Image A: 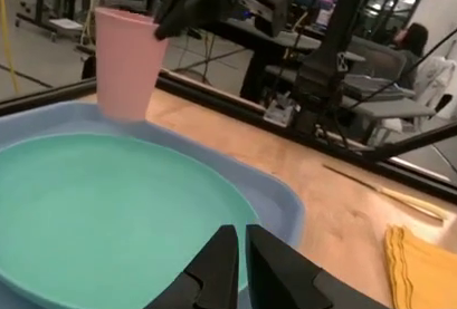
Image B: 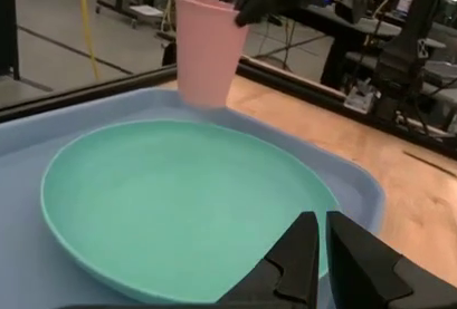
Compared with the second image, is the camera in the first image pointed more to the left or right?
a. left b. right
b
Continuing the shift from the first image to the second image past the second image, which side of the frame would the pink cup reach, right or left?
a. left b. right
b
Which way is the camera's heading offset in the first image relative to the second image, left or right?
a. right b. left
a
